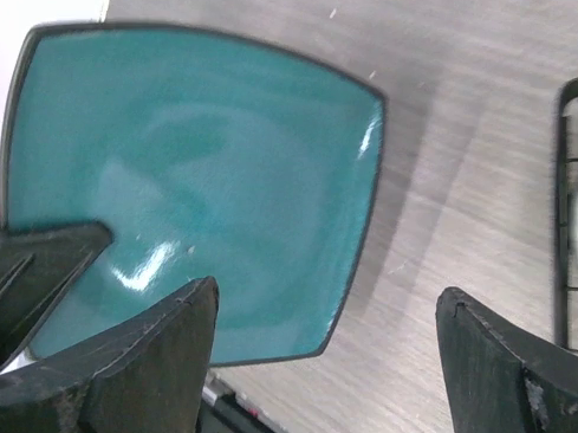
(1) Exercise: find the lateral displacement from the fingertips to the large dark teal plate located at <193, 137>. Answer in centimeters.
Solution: 6.5 cm left
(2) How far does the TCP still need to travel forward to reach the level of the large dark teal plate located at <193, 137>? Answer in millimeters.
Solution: about 112 mm
